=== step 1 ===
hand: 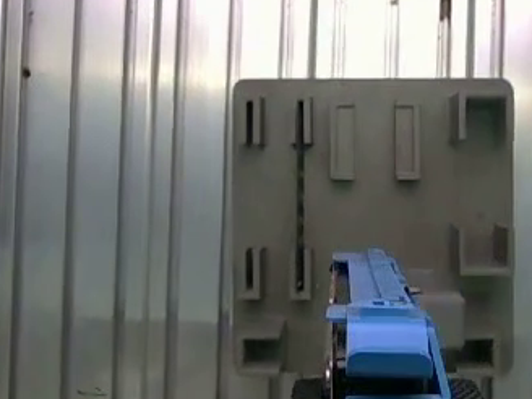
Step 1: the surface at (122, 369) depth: 0.514 m
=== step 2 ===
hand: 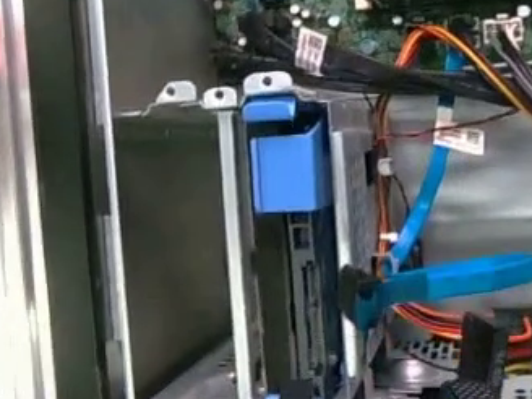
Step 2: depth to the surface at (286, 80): 0.216 m
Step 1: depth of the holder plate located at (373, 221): 0.473 m
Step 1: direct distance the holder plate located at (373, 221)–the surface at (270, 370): 0.129 m
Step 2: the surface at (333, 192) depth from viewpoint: 0.230 m
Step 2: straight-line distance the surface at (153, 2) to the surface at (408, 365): 0.202 m
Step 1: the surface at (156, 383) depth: 0.508 m
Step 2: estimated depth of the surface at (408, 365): 0.296 m
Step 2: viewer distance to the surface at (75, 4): 0.226 m
